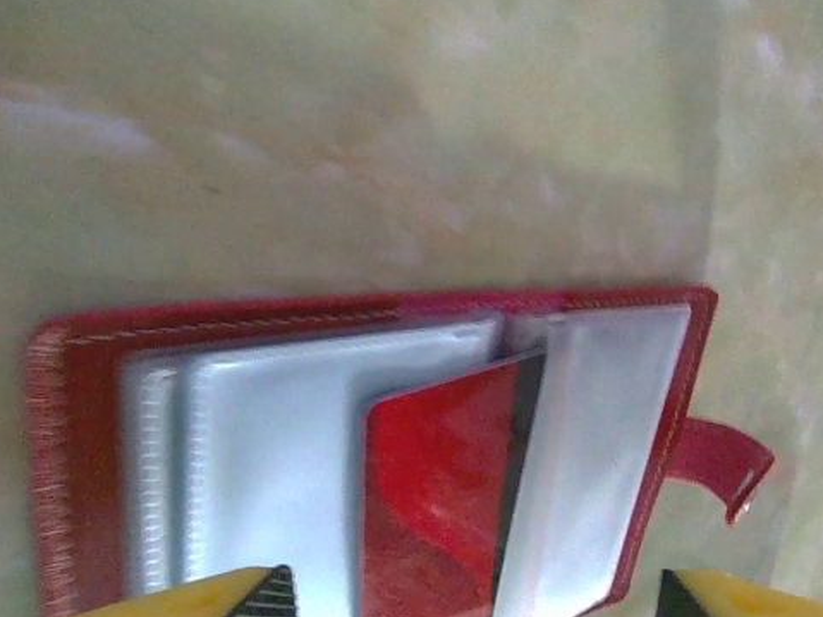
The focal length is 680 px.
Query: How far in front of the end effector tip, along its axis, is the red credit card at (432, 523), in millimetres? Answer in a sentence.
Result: Along the tool axis, the red credit card at (432, 523) sits beyond the tool tip by 35 mm.
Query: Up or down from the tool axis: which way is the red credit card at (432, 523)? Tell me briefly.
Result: You'd move down.
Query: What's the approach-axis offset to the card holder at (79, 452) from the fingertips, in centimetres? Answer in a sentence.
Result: The approach-axis offset between the TCP and the card holder at (79, 452) is 0.6 cm.
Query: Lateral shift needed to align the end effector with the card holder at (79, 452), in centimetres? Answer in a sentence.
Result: The arm's lateral step to align the jaws with the card holder at (79, 452) is 5.6 cm to the left.
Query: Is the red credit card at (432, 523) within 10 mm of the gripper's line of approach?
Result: No.
